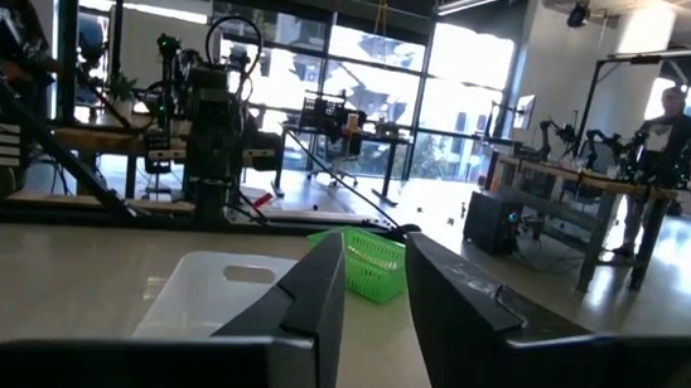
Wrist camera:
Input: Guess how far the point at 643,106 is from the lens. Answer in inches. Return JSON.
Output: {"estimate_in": 138.8}
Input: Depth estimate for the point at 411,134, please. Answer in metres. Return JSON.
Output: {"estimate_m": 4.928}
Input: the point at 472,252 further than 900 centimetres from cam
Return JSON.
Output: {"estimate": false}
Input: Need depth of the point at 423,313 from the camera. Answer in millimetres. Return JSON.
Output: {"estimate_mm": 93}
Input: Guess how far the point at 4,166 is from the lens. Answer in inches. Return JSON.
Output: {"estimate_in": 26.8}
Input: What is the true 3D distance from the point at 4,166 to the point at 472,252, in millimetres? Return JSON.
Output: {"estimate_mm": 3321}
